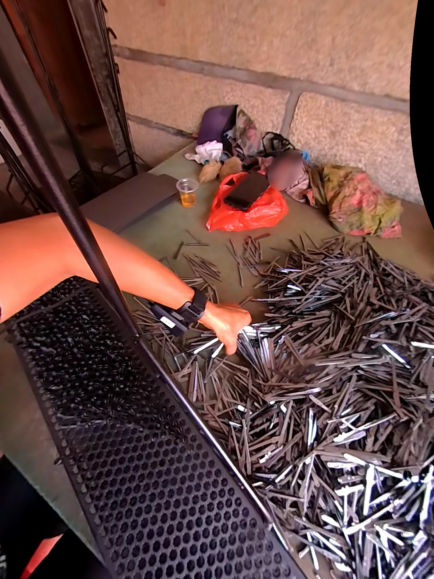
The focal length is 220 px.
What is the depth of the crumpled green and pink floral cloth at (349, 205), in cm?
63.8
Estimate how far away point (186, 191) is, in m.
0.627
